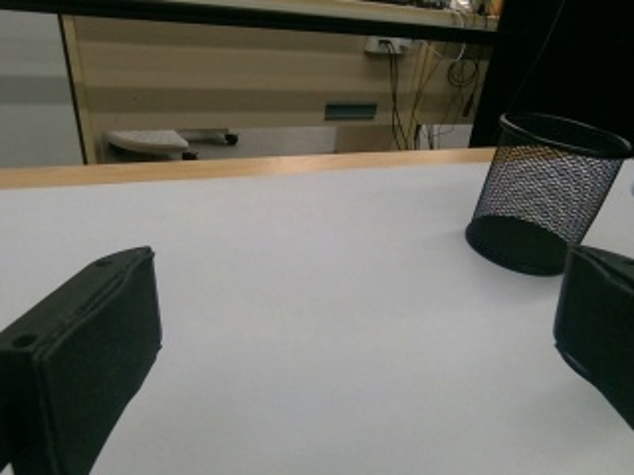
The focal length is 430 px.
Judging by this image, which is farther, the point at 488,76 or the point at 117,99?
the point at 488,76

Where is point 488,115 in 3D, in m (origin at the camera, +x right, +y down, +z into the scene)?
(0.601, -0.428, 1.515)

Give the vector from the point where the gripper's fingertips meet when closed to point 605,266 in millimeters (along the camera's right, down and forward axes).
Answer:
(47, -1, -30)

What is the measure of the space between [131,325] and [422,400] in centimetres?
16.4

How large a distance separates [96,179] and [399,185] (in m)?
0.29

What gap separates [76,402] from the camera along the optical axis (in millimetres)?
62

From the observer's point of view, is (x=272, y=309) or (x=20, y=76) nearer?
(x=272, y=309)

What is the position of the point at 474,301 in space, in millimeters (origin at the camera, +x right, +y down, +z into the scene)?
(101, 41, 278)

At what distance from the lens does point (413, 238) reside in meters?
0.34

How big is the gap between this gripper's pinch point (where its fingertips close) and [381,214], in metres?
0.26

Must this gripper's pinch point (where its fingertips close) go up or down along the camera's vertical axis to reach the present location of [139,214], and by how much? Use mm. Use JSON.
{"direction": "up", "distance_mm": 24}

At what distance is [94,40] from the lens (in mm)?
1137

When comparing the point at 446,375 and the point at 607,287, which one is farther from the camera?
the point at 446,375

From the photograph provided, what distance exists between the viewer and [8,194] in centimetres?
31.7

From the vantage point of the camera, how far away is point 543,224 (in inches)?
11.75

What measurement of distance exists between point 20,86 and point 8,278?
111.2 centimetres

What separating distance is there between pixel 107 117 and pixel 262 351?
4.195ft

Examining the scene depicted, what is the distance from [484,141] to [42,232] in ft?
5.02

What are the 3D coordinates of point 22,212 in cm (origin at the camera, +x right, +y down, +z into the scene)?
(-20.9, -1.8, 29.8)

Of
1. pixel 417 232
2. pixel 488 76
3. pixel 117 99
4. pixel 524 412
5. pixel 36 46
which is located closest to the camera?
pixel 524 412

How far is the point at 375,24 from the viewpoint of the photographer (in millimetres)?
1151

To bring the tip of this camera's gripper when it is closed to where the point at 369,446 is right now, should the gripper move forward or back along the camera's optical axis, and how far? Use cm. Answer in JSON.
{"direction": "forward", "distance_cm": 6.8}

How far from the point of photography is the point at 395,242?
332 mm

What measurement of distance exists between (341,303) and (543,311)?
13.3cm

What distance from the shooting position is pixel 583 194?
0.928 feet

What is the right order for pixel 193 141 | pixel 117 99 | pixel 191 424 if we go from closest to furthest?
pixel 191 424
pixel 117 99
pixel 193 141

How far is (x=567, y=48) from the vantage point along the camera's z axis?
123.5 centimetres
